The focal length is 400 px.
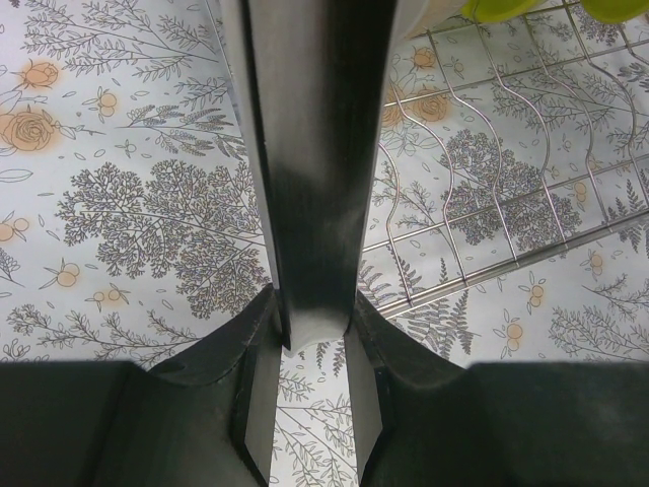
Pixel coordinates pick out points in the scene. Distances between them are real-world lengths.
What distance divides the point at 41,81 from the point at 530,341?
1.272 feet

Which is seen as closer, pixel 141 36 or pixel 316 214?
pixel 316 214

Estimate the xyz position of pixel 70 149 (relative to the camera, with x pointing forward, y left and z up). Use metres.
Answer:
(0.257, 0.160, 0.064)

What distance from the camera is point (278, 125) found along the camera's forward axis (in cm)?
6.1

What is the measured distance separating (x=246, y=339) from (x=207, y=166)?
202 millimetres

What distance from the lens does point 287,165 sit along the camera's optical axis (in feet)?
0.221

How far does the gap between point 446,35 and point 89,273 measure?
31.9cm

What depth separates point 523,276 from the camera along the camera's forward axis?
0.301m

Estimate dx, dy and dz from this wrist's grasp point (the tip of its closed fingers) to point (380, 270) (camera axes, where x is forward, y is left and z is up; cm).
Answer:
(13.2, -4.7, 0.2)

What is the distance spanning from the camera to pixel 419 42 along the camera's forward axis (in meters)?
0.313

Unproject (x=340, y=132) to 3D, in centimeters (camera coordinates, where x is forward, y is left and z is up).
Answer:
(6.4, -0.4, 1.8)

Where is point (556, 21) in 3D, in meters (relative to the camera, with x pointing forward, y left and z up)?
(0.339, -0.207, 0.195)

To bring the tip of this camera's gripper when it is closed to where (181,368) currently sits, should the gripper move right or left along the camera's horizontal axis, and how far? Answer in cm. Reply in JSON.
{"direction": "left", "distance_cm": 2.4}

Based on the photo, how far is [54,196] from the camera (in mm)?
251

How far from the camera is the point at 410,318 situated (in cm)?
28.1

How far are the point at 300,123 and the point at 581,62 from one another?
1.270 feet

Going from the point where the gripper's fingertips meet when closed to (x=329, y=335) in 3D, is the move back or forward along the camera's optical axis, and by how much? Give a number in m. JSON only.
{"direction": "back", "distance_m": 0.020}

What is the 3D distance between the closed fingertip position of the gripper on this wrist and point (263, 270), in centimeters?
12.3

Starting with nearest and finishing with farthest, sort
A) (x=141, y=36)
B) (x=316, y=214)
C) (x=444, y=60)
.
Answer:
(x=316, y=214)
(x=141, y=36)
(x=444, y=60)

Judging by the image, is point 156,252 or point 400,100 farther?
point 400,100

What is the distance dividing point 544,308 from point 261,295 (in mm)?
258

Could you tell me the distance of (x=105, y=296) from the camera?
0.814ft

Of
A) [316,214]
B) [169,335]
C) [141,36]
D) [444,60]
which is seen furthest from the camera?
[444,60]

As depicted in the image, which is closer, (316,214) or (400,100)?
(316,214)

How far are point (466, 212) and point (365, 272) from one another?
0.093m

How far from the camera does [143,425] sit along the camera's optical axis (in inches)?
1.58

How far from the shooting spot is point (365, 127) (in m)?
0.065
